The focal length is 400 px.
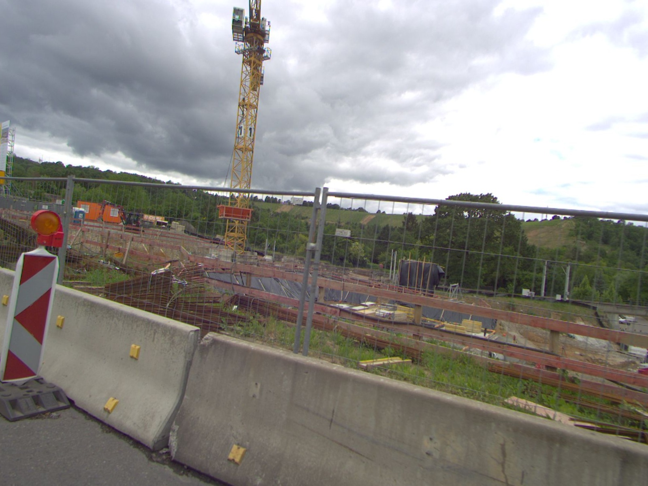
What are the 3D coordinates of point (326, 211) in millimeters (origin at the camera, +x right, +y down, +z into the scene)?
(17, -235, 3115)

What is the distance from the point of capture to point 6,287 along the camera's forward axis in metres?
4.40

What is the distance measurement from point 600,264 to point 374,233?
4.49 ft

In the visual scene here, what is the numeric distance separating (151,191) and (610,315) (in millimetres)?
82221

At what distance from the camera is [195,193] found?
387cm

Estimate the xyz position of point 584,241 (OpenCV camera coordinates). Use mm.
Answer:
(1561, -10, 2452)

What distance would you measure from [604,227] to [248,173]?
154 ft

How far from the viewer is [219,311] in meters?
7.30

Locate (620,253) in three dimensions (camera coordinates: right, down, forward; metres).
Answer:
(1.74, 0.06, 2.40)

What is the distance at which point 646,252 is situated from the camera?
235cm

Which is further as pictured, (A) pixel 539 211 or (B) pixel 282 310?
(B) pixel 282 310

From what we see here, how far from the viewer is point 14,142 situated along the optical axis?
123ft

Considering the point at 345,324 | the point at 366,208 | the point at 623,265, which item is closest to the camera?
the point at 623,265

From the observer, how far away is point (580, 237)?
8.10ft

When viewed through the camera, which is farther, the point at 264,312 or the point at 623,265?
the point at 264,312

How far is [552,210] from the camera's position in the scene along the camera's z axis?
8.39 ft

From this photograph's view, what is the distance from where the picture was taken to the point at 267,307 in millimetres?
7583

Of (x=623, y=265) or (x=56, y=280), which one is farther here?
(x=56, y=280)

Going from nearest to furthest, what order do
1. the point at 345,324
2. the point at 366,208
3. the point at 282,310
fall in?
the point at 366,208, the point at 345,324, the point at 282,310

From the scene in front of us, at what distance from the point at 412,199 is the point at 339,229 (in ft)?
2.00

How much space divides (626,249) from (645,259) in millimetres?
109

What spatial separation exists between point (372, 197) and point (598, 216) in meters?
1.40

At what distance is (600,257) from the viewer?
2.42 meters
